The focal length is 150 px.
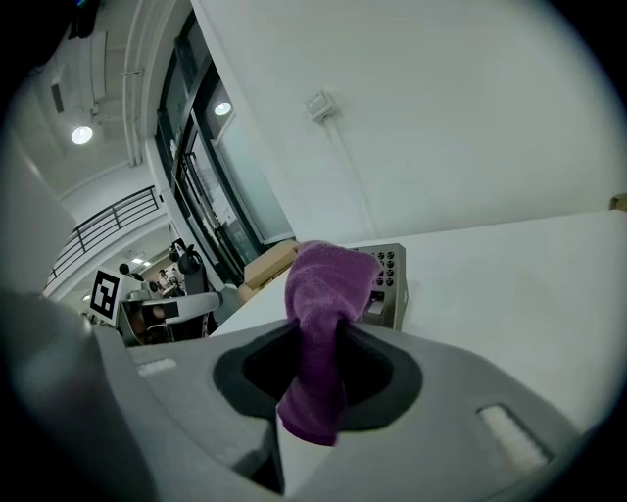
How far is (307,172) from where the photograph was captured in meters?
0.550

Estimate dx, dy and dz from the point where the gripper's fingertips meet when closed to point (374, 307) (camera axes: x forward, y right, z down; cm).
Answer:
(7.3, 8.5, 2.3)

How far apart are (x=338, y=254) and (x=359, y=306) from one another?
4.1 centimetres

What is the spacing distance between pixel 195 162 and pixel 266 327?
258.6 centimetres

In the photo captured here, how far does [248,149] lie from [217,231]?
1325mm

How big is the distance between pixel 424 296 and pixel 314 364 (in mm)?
210

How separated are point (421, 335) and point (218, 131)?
6.781 ft

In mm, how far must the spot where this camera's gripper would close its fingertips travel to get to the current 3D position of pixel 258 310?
364

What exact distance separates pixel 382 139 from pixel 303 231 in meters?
0.495

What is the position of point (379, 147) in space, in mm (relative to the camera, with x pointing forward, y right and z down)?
(380, 195, -311)

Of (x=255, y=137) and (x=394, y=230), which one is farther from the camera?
(x=255, y=137)

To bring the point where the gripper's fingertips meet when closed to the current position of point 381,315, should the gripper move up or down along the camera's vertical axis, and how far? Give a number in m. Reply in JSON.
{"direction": "down", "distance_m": 0.031}

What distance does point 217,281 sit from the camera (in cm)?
317.2

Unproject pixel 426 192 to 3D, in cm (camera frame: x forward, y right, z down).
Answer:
(36.9, 33.4, -17.1)

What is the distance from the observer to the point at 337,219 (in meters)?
0.588

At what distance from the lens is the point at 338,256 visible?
0.351 ft

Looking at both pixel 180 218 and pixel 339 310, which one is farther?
pixel 180 218

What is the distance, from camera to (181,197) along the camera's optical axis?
252.5 cm

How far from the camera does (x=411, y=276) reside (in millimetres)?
256

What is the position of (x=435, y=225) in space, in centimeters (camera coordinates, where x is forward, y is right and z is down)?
(39.3, 38.1, -7.7)

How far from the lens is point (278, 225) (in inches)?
52.35

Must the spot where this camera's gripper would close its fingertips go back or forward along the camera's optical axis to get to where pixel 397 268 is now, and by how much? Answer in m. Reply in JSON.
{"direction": "forward", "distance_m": 0.066}

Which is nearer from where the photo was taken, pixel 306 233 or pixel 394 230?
pixel 394 230

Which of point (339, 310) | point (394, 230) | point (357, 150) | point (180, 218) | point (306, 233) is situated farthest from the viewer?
point (180, 218)

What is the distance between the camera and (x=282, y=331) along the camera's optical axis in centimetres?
8.5

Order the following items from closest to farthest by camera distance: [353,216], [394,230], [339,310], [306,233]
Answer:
1. [339,310]
2. [394,230]
3. [353,216]
4. [306,233]

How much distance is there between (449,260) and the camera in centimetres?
23.6
